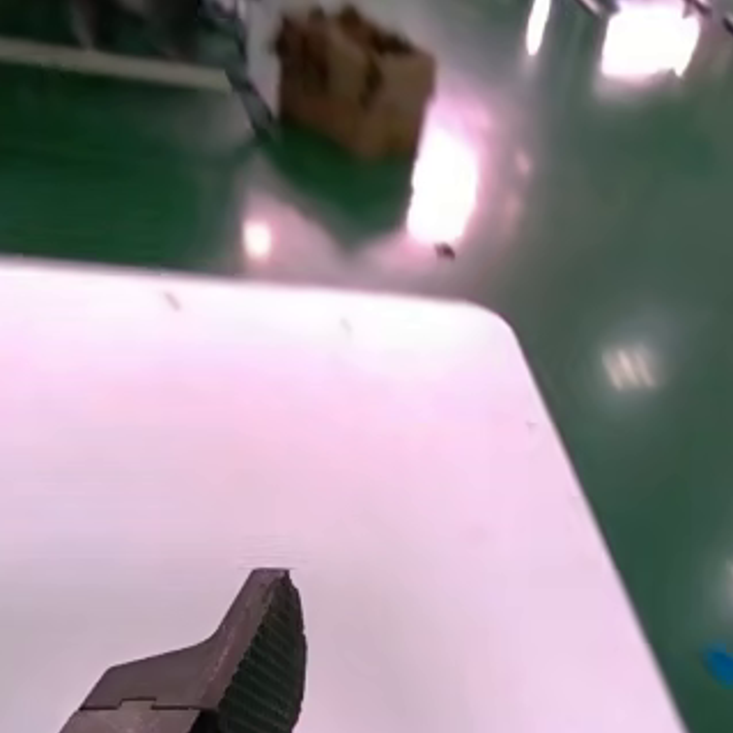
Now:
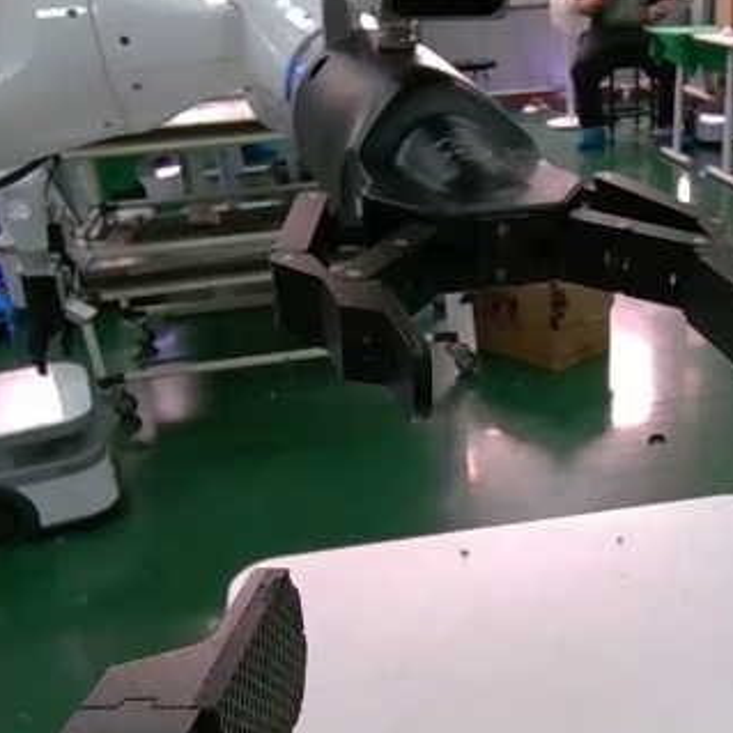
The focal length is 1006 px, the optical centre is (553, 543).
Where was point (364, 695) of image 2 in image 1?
[13, 426]
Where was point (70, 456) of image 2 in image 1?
out of view
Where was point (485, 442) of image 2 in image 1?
[266, 213]
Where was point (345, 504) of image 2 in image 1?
[92, 242]
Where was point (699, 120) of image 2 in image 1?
out of view
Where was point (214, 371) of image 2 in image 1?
out of view
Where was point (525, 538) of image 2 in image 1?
[244, 302]
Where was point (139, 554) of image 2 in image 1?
out of view
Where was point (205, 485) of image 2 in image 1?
out of view
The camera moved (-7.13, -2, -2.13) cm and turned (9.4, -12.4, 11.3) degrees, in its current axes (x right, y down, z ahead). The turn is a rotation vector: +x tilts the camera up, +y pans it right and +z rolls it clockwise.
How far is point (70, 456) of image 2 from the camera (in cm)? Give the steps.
In image 1: out of view, so can't triangulate
Estimated depth ≈ 205.6 cm
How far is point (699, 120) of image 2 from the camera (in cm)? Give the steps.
In image 1: out of view, so can't triangulate
Estimated depth ≈ 487.8 cm
